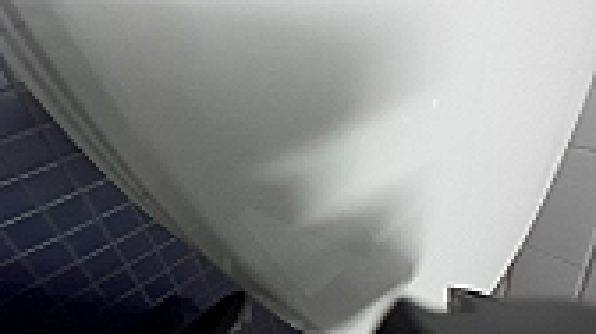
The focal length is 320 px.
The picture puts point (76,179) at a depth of 19 inches.
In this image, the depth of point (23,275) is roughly 18 inches.
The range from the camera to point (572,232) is 15 inches.
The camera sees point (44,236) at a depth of 18 inches.
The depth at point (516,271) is 18 inches.
